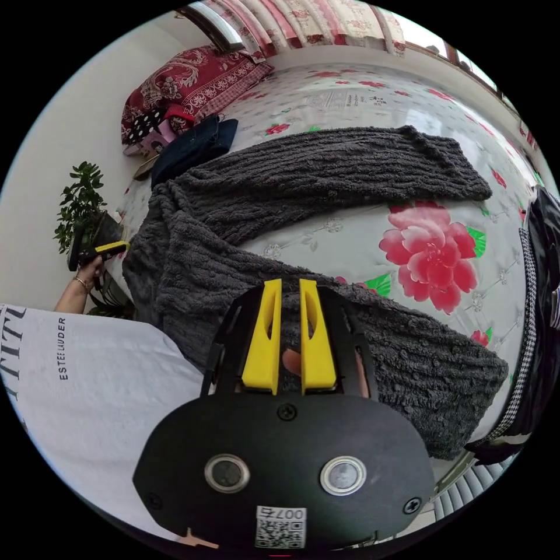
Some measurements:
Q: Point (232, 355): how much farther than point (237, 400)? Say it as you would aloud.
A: twenty-three millimetres
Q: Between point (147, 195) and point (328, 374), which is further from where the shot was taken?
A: point (147, 195)
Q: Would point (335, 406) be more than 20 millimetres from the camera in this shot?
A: yes
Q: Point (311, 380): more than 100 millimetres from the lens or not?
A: no
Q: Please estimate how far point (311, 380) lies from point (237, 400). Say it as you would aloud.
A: thirty millimetres
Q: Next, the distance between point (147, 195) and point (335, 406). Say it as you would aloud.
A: one thousand two hundred fifty-eight millimetres
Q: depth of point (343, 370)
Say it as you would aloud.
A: sixty-two millimetres
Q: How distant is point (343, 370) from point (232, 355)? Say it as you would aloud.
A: fifty millimetres
